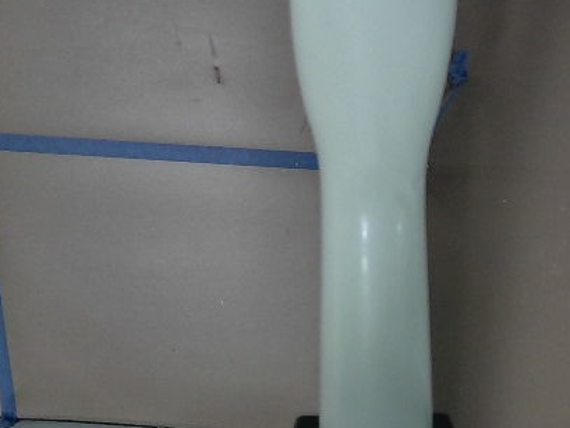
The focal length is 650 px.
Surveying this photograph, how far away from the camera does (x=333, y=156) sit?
0.15 meters

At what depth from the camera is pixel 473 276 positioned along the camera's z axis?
0.38 meters

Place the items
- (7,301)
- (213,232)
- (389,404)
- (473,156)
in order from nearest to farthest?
(389,404), (473,156), (213,232), (7,301)

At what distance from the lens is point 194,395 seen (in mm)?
424

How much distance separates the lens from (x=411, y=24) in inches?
5.70

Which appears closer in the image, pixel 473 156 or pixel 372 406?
pixel 372 406

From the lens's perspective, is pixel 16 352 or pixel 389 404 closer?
pixel 389 404

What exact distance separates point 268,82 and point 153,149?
7.5 cm

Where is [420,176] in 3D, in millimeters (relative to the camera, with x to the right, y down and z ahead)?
(31, -9, 148)

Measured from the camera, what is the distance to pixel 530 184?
35.9 centimetres

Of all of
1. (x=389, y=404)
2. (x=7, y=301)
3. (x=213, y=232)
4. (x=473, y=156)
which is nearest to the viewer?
(x=389, y=404)

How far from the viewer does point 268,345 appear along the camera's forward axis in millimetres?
407

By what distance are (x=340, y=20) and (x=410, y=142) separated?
32 millimetres

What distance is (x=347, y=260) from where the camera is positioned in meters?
0.14

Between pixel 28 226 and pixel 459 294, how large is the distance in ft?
0.85

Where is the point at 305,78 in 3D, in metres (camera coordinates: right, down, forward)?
(0.005, -0.032, 0.154)

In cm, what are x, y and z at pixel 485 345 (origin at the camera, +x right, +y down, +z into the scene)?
(12.5, 8.2, 39.5)

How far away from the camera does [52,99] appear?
1.201ft

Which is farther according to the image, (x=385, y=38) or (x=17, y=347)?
(x=17, y=347)

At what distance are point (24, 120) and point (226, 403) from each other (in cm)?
21.3

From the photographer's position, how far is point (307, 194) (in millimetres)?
372

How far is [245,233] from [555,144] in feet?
0.60

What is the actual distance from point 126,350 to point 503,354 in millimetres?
238
